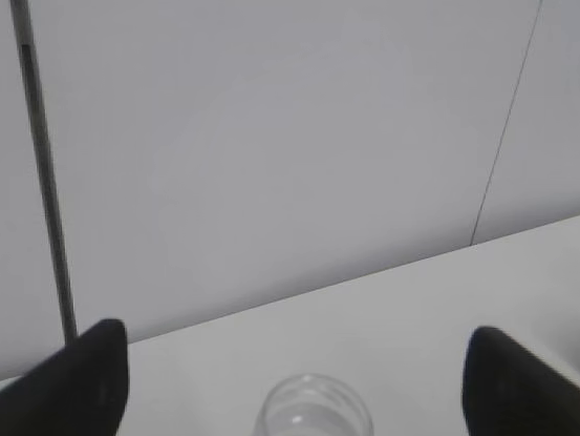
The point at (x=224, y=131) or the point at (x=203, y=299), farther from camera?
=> the point at (x=203, y=299)
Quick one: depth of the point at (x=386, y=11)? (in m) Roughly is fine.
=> approx. 0.35 m
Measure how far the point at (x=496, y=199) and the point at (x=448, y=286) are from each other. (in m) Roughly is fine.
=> approx. 0.14 m
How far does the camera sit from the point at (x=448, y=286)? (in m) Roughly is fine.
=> approx. 0.46 m
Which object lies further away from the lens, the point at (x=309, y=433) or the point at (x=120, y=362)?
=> the point at (x=309, y=433)
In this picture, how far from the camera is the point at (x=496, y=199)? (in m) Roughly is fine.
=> approx. 0.54 m
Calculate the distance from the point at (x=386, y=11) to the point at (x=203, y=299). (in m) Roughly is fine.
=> approx. 0.24 m
